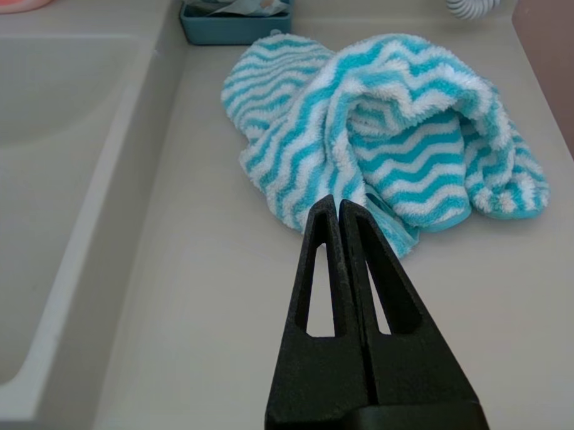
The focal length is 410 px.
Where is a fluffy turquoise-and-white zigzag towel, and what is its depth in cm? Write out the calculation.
Location: (373, 132)
Opposite edges: (245, 173), (498, 95)
Apparent size = sqrt((498 - 245)**2 + (173 - 95)**2) = 265 px
Real size ~ 18.2 cm
Depth = focal length * real size / apparent size = 410 * 18.2 / 265 = 28.2 cm
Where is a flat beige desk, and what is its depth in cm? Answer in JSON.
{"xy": [210, 300], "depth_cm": 28.9}
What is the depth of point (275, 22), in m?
0.39
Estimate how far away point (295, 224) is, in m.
0.30
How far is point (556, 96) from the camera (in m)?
0.51
